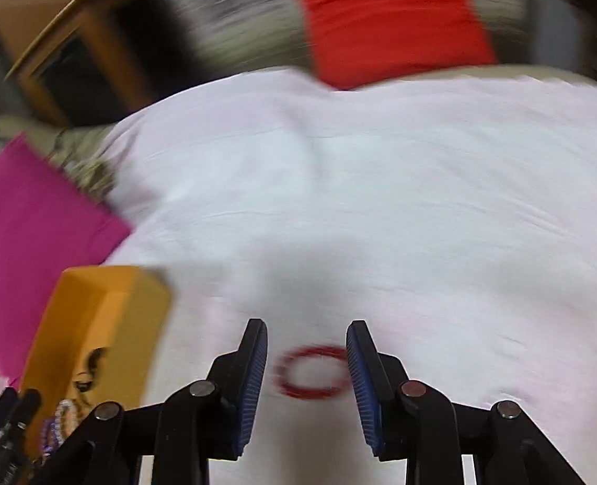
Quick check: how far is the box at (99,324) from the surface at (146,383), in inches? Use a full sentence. In the real scene, the box at (99,324) and the surface at (146,383) are separated by 5.6 in, point to point.
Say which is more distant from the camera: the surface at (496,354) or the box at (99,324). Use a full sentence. Given the surface at (496,354) and the box at (99,324), the farther one from the lens is the box at (99,324).
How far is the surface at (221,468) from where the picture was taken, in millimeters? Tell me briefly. The surface at (221,468) sits 213 mm from the camera.
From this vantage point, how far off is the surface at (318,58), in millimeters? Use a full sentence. Looking through the camera, the surface at (318,58) is about 631 mm away.
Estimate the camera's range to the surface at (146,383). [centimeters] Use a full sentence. The surface at (146,383) lies at roughly 28.6 cm from the camera.
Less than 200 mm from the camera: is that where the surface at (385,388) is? Yes
